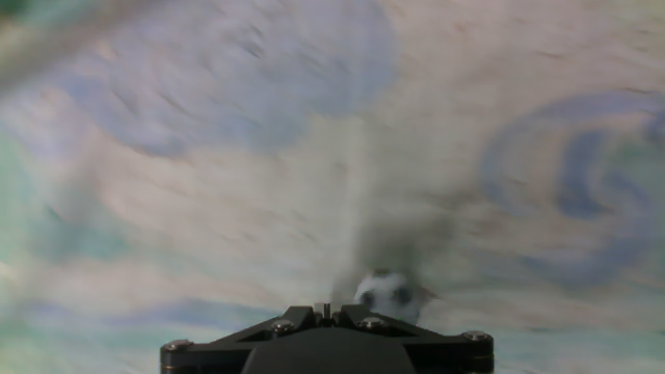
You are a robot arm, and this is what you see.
**Question:** What's the depth of point x=285, y=302 in this frame? Use a full sentence.
**Answer:** The picture puts point x=285, y=302 at a depth of 28.7 cm.

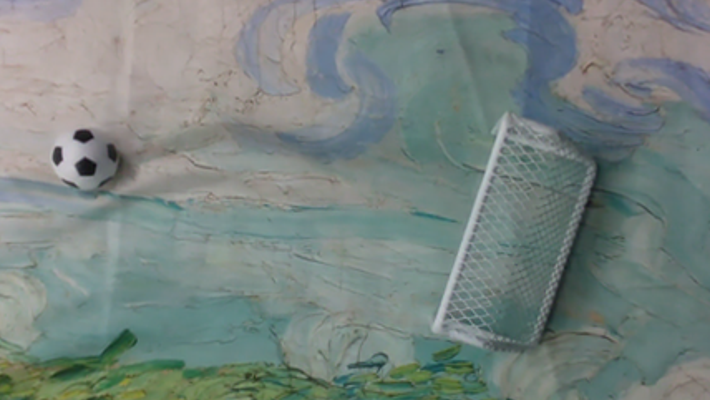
**Question:** What's the depth of point x=183, y=281 in this frame? Use a full sentence.
**Answer:** The picture puts point x=183, y=281 at a depth of 42.2 cm.

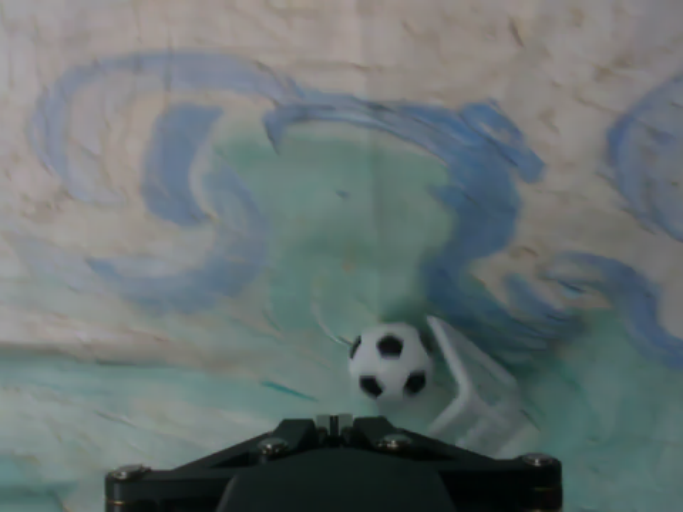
**Question:** What's the depth of point x=14, y=340 in this frame? Use a full sentence.
**Answer:** The picture puts point x=14, y=340 at a depth of 26.0 cm.

